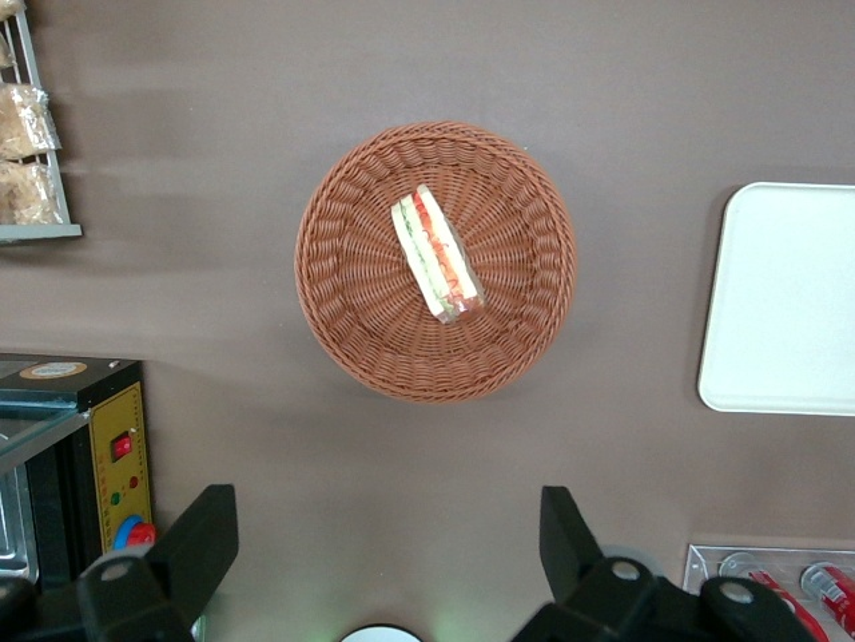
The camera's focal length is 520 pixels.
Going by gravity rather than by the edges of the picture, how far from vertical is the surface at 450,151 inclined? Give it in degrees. 27°
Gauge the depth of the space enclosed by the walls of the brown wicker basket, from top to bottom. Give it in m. 0.046 m
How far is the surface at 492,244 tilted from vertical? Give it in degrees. 89°
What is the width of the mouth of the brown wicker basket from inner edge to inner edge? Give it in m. 0.275 m
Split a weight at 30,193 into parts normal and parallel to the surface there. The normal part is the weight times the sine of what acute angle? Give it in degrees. 68°
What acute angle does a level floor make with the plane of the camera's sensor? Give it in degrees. 12°
